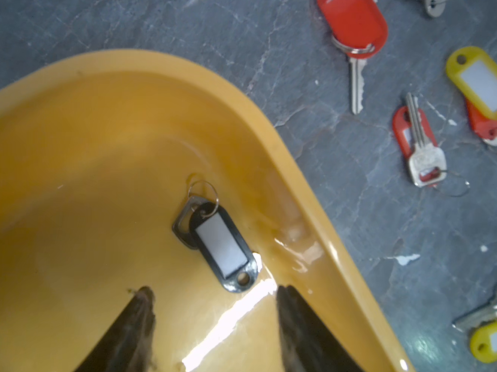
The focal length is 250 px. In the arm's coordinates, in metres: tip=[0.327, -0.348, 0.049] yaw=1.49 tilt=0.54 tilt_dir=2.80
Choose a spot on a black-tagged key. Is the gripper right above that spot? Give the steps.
Black-tagged key: pixel (216, 236)
Spot straight below the gripper: (205, 262)
Gap right in the image ≈ 0.005 m
Gap up in the image ≈ 0.012 m
Image right, in the arm's axes = (cos(yaw), sin(yaw)) = (cos(1.49), sin(1.49)) = (0.081, 0.997)
Image up, in the arm's axes = (-sin(yaw), cos(yaw)) = (-0.997, 0.081)
Move = gap right × image right + gap up × image up = 0.005 × (0.081, 0.997) + 0.012 × (-0.997, 0.081) = (-0.012, 0.006) m
Goal = tip + move = (0.327, -0.348) + (-0.012, 0.006) = (0.315, -0.342) m
Length of the move = √((-0.012)² + 0.006²) = 0.013 m
Lined up (within 0.02 m)? 0.013 < 0.02, so yes
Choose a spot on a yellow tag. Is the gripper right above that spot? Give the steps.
Yellow tag: pixel (478, 77)
Spot straight below the gripper: (205, 262)
Gap right in the image ≈ 0.168 m
Gap up in the image ≈ 0.097 m
Image right, in the arm's axes = (cos(yaw), sin(yaw)) = (cos(1.49), sin(1.49)) = (0.081, 0.997)
Image up, in the arm's axes = (-sin(yaw), cos(yaw)) = (-0.997, 0.081)
Move = gap right × image right + gap up × image up = 0.168 × (0.081, 0.997) + 0.097 × (-0.997, 0.081) = (-0.083, 0.175) m
Goal = tip + move = (0.327, -0.348) + (-0.083, 0.175) = (0.244, -0.173) m
Length of the move = √((-0.083)² + 0.175²) = 0.194 m
Lined up (within 0.02 m)? 0.194 ≥ 0.02, so no
